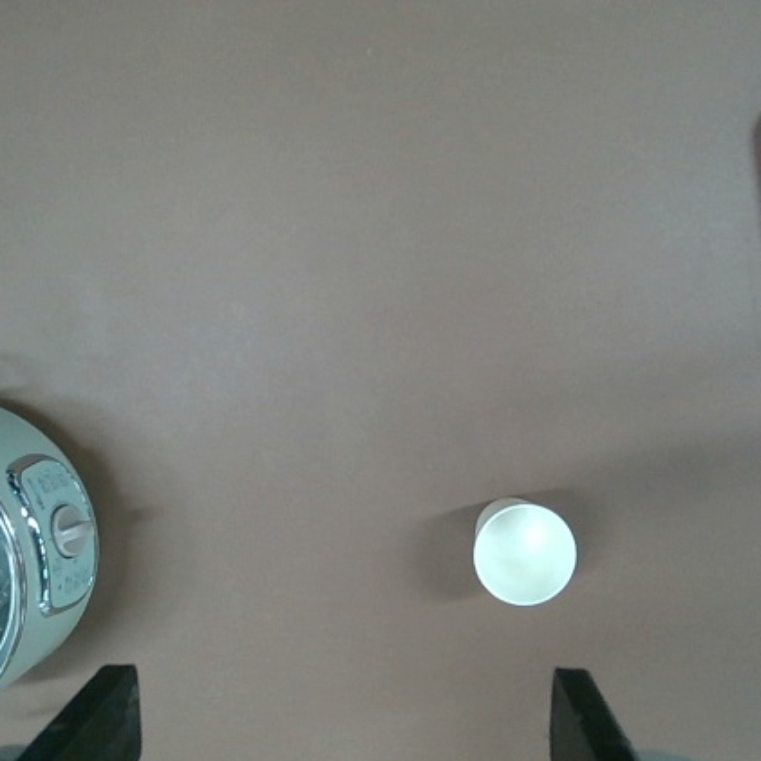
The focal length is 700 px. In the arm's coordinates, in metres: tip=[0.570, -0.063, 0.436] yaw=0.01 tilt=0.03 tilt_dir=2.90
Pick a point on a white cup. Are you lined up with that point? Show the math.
White cup: at (525, 546)
Where the gripper would land: (393, 472)
Offset right in the image ≈ 0.100 m
Offset up in the image ≈ -0.047 m
Image right, in the arm's axes = (cos(yaw), sin(yaw)) = (cos(0.01), sin(0.01)) = (1.000, 0.010)
Image up, in the arm's axes = (-sin(yaw), cos(yaw)) = (-0.010, 1.000)
Move = offset right * image right + offset up * image up = 0.100 * (1.000, 0.010) + (-0.047) * (-0.010, 1.000) = (0.100, -0.046) m
New position = tip + move = (0.570, -0.063) + (0.100, -0.046) = (0.670, -0.109) m
Length of the move = sqrt(0.100^2 + (-0.046)^2) = 0.110 m
Lined up (within 0.02 m)? 0.110 >= 0.02, so no
